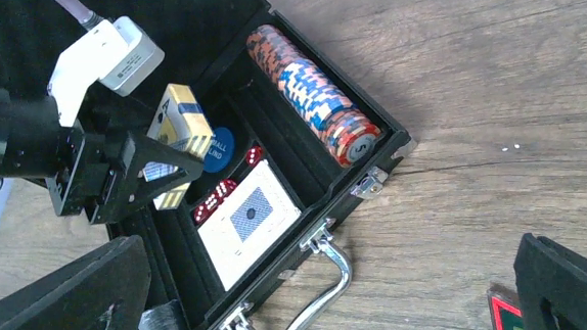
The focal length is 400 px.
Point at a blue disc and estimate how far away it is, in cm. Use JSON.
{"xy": [222, 143], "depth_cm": 40.6}
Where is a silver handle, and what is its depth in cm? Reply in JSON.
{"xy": [236, 324], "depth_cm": 30.4}
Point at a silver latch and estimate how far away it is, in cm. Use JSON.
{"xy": [370, 184], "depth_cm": 28.2}
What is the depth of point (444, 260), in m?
0.267
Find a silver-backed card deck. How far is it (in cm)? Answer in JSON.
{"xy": [259, 211], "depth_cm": 32.9}
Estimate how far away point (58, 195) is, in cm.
26.4
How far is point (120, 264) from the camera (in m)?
0.083
